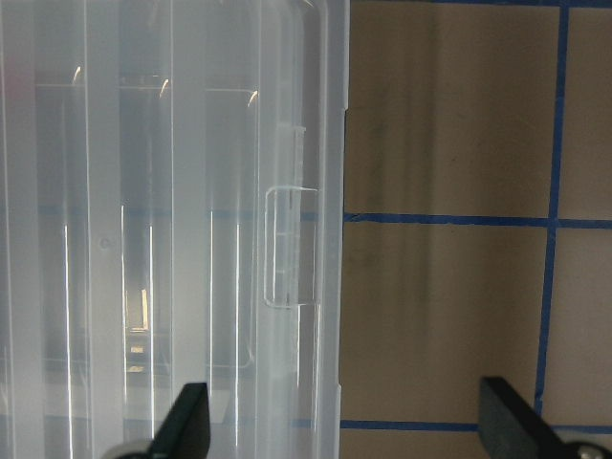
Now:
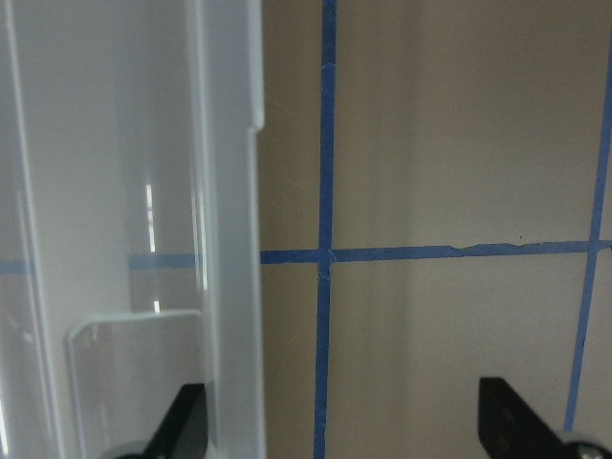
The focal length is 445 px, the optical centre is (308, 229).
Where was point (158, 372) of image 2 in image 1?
[437, 294]
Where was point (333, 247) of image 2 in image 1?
[558, 217]
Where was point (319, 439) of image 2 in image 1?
[541, 358]
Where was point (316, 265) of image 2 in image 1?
[546, 229]
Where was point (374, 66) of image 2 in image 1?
[590, 98]
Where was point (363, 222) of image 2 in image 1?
[580, 201]
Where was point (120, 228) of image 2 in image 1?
[424, 197]
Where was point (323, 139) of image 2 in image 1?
[555, 144]
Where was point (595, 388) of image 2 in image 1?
out of view
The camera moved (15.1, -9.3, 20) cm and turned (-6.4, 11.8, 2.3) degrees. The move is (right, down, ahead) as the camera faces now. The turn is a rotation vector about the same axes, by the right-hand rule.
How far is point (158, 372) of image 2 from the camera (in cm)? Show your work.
Match in image 1: (437, 294)
Lens distortion: small
Corrected for the turn = (437, 294) rotated by (6.4, -11.8, -2.3) degrees = (343, 239)
Parallax in x = 343 - 158 = 185 px
Pixels from centre = 343 - 308 = 35 px
Depth = (focal length * move right - pixels from centre * move ahead) / parallax = (445 * 15.1 - 35 * 20) / 185 = (6719.5 - 700) / 185 = 6019.5 / 185 = 32.5 cm
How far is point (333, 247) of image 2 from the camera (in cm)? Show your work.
Match in image 1: (558, 217)
Lens distortion: small
Corrected for the turn = (558, 217) rotated by (6.4, -11.8, -2.3) degrees = (449, 162)
Parallax in x = 449 - 333 = 116 px
Pixels from centre = 449 - 308 = 141 px
Depth = (focal length * move right - pixels from centre * move ahead) / parallax = (445 * 15.1 - 141 * 20) / 116 = (6719.5 - 2820) / 116 = 3899.5 / 116 = 33.6 cm
